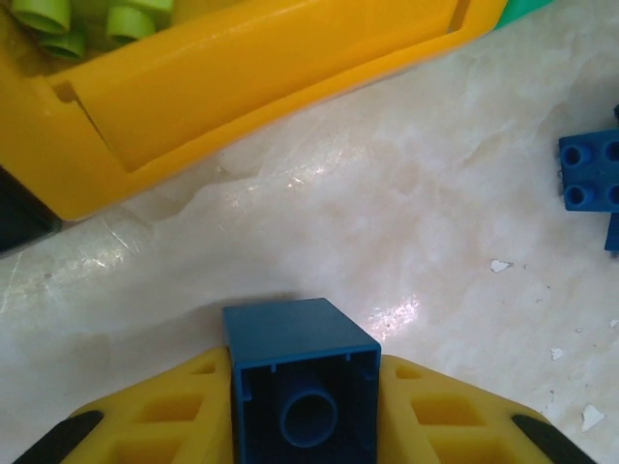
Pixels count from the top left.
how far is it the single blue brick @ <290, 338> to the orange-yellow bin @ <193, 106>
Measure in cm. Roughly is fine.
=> 5
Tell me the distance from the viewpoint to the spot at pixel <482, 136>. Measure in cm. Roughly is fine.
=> 15
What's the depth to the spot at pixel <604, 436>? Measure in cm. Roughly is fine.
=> 18
